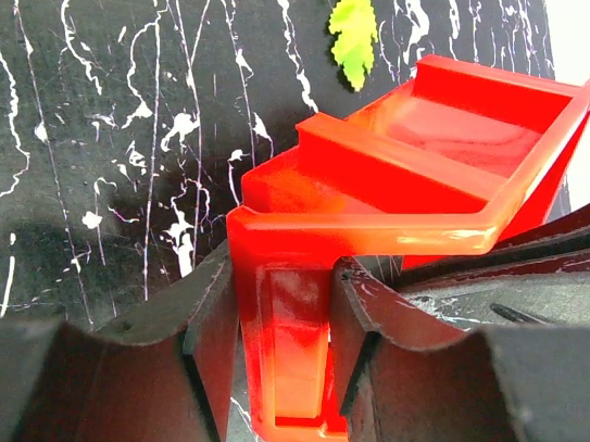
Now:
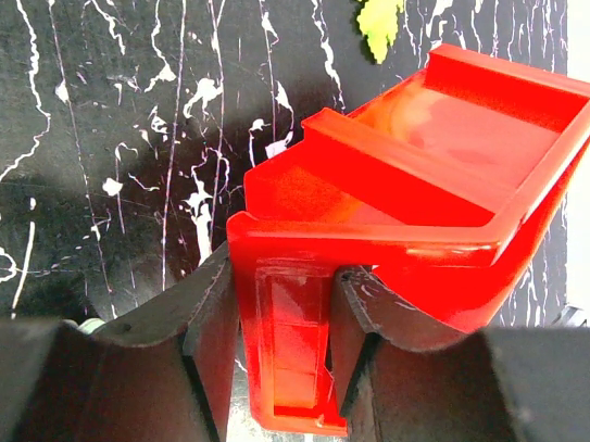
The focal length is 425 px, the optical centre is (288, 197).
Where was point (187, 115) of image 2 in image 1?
[165, 149]
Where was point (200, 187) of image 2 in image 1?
[180, 217]
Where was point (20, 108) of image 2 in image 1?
[0, 148]
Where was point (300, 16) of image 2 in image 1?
[274, 51]
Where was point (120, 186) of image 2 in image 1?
[99, 219]
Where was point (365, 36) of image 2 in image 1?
[341, 66]
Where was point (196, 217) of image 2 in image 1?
[177, 247]
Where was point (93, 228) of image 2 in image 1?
[74, 261]
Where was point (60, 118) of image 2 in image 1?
[39, 157]
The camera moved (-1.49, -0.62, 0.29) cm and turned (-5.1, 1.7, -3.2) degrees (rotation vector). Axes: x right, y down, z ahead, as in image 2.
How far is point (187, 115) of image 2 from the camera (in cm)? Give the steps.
Match in image 1: (165, 149)
Lens distortion: small
Corrected for the turn = (165, 149) rotated by (5.1, -1.7, 3.2) degrees = (153, 102)
Disparity in x = 153 - 187 = -34 px
Pixels from centre = 153 - 288 = -135 px
Depth = (focal length × move right - pixels from centre × move ahead) / disparity = (425 × (-1.49) - (-135) × 0.29) / (-34) = (-633.25 - (-39.15)) / (-34) = -594.1 / (-34) = 17.5 cm
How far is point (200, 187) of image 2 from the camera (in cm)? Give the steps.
Match in image 1: (180, 217)
Lens distortion: small
Corrected for the turn = (180, 217) rotated by (5.1, -1.7, 3.2) degrees = (167, 173)
Disparity in x = 167 - 200 = -33 px
Pixels from centre = 167 - 288 = -121 px
Depth = (focal length × move right - pixels from centre × move ahead) / disparity = (425 × (-1.49) - (-121) × 0.29) / (-33) = (-633.25 - (-35.09)) / (-33) = -598.16 / (-33) = 18.1 cm
